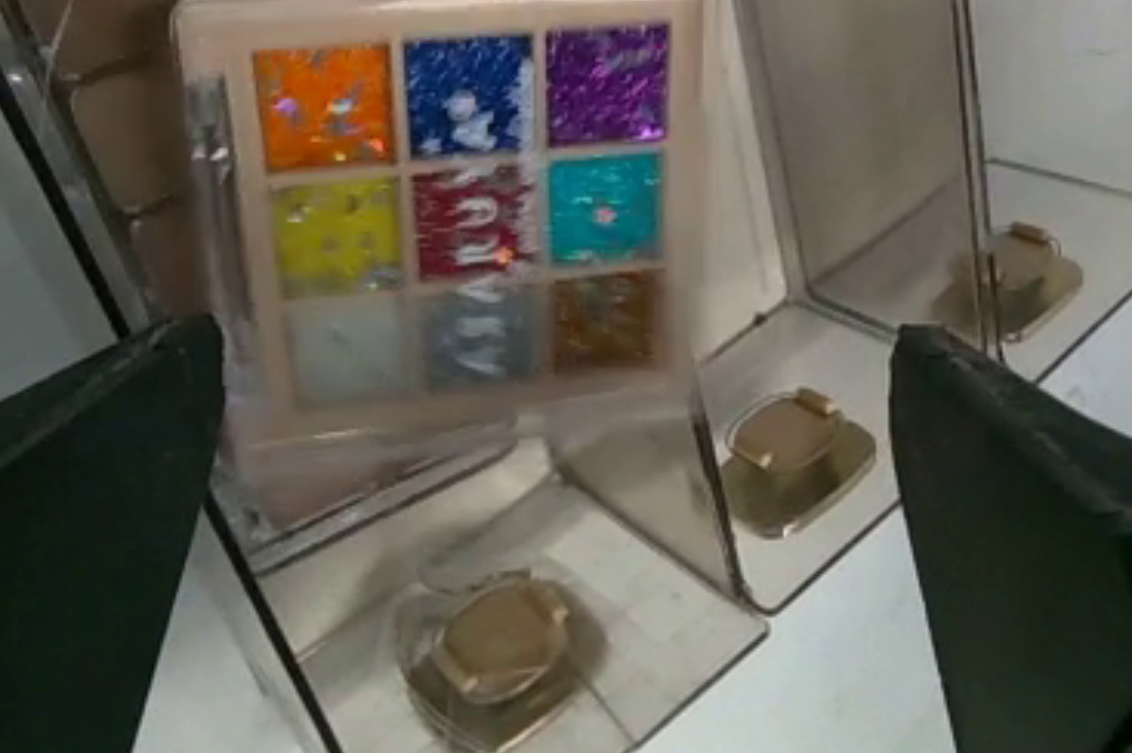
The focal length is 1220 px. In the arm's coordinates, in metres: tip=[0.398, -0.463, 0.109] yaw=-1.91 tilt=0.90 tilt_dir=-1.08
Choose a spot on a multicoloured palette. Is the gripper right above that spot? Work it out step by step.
Multicoloured palette: pixel (454, 174)
Going straight down, the gripper lands at: (408, 278)
Error right in the picture: about 0.005 m
Error up in the picture: about 0.016 m
Picture right, in the arm's axes = (cos(yaw), sin(yaw)) = (cos(-1.91), sin(-1.91)) = (-0.333, -0.943)
Picture up, in the arm's axes = (-sin(yaw), cos(yaw)) = (0.943, -0.333)
Move = error right * picture right + error up * picture up = 0.005 * (-0.333, -0.943) + 0.016 * (0.943, -0.333) = (0.013, -0.010) m
Target = tip + move = (0.398, -0.463) + (0.013, -0.010) = (0.411, -0.473) m
Length of the move = sqrt(0.013^2 + (-0.010)^2) = 0.016 m
Lined up (within 0.02 m)? 0.016 < 0.02, so yes
